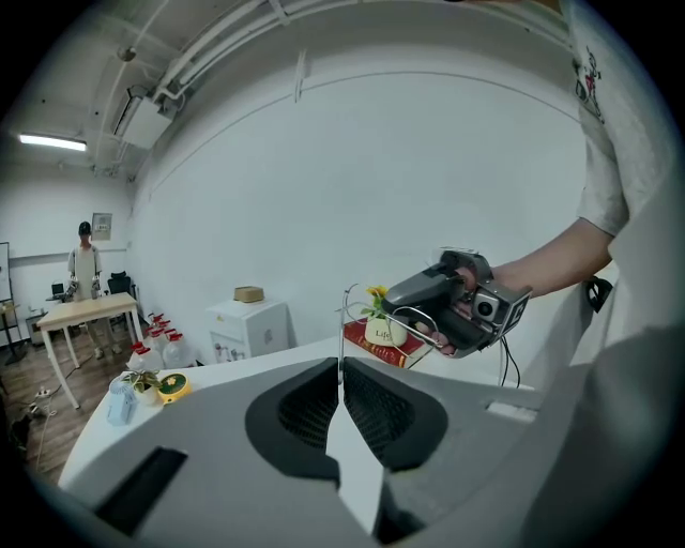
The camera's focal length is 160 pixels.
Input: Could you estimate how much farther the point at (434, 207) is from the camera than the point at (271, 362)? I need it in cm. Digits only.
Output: 18.3
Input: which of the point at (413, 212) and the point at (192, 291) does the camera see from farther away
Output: point at (192, 291)
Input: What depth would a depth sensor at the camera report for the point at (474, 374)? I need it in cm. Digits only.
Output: 32.4
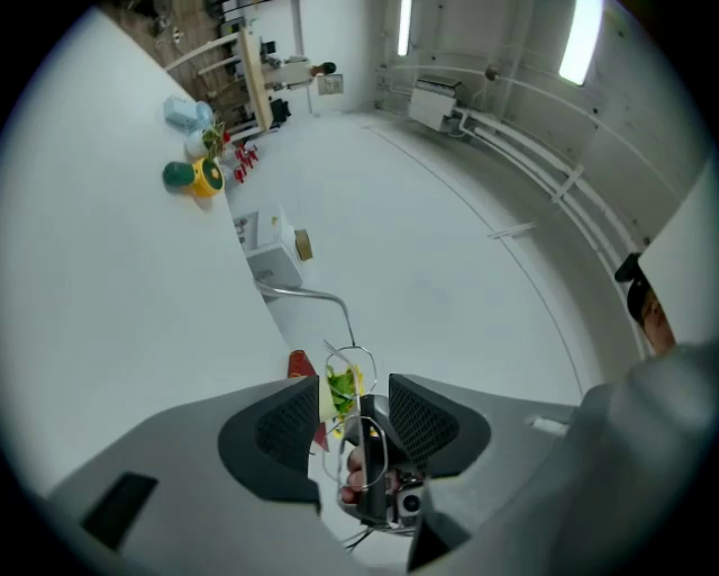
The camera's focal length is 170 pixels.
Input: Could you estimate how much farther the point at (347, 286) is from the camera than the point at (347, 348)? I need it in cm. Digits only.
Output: 14.8
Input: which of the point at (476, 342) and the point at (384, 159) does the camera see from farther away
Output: point at (384, 159)
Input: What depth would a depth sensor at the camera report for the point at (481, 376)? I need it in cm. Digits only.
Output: 62.2
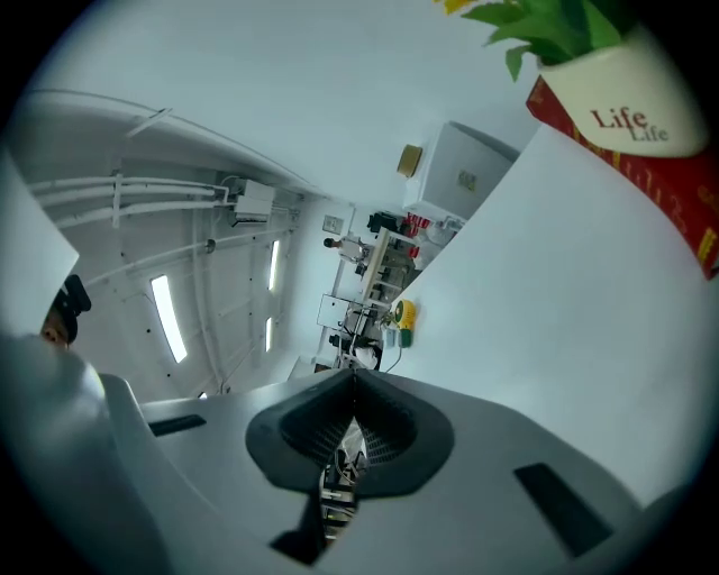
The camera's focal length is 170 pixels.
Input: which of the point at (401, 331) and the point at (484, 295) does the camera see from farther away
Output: point at (401, 331)
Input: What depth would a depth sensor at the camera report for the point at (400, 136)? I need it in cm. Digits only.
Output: 63.6
